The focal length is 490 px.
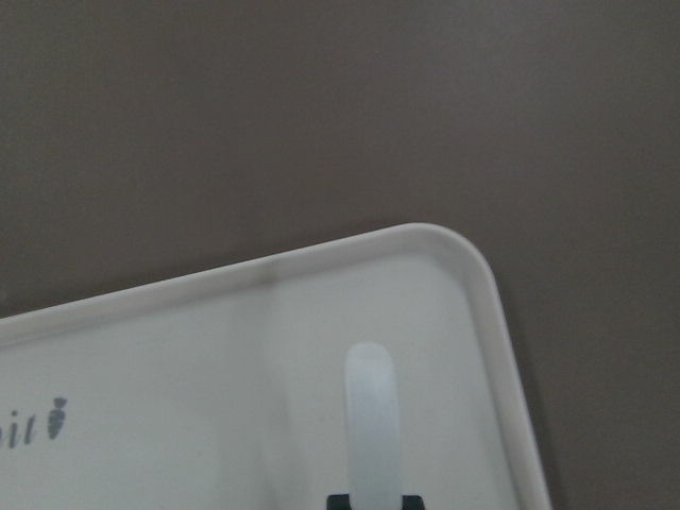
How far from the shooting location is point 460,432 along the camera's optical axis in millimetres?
215

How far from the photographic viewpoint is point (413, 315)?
222 mm

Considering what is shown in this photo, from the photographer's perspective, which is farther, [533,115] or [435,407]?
[533,115]

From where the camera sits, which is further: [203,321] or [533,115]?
[533,115]

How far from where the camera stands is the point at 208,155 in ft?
0.756

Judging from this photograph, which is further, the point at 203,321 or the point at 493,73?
the point at 493,73

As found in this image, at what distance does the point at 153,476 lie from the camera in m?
0.208

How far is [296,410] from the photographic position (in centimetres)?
21.4

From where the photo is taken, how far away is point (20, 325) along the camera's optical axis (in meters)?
0.209

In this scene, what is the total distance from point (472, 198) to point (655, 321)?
0.101 m

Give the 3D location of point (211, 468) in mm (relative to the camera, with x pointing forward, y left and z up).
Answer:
(209, 54, -89)

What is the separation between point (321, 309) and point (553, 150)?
0.134 metres

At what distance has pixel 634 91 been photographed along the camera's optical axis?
0.242m

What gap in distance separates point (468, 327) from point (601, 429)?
74 mm

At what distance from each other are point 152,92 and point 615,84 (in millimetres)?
225

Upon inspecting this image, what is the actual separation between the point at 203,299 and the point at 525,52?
19.5 centimetres

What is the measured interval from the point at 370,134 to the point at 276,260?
76 mm

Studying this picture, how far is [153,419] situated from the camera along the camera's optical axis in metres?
0.211

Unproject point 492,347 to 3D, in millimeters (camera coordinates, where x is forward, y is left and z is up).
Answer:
(218, -67, -40)

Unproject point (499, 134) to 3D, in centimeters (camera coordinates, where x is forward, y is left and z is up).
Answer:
(23.7, -7.6, 5.9)

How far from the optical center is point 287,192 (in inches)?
9.02
